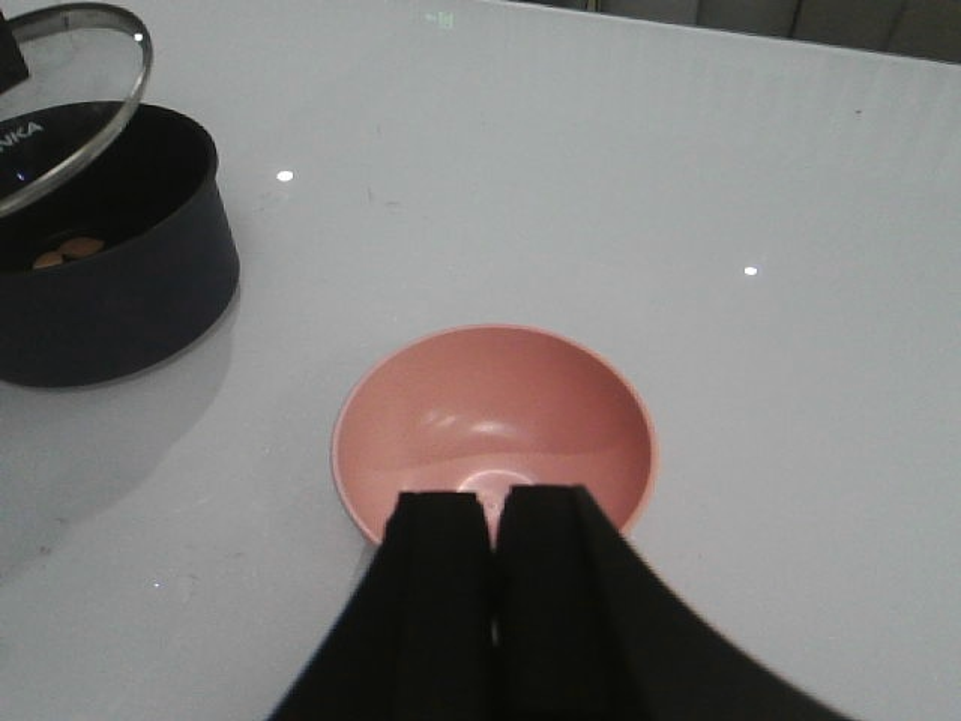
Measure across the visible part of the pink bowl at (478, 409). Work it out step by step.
Physical size ≈ 14.9 cm
Opposite edges: (334, 438), (649, 423)
Apparent size = √((649 - 334)² + (438 - 423)²) = 315 px
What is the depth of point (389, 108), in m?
0.64
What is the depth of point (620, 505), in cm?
33.4
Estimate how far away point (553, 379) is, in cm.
38.6
